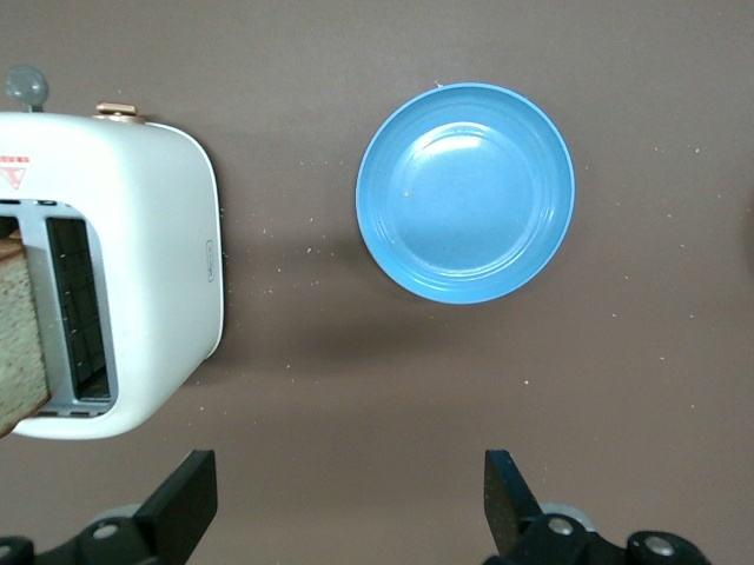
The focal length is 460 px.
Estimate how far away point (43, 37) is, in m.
0.395
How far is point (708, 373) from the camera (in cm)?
49.3
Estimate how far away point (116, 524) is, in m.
0.105
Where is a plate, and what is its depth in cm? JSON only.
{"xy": [467, 185], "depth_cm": 42.8}
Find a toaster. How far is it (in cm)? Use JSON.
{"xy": [108, 193], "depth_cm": 27.8}
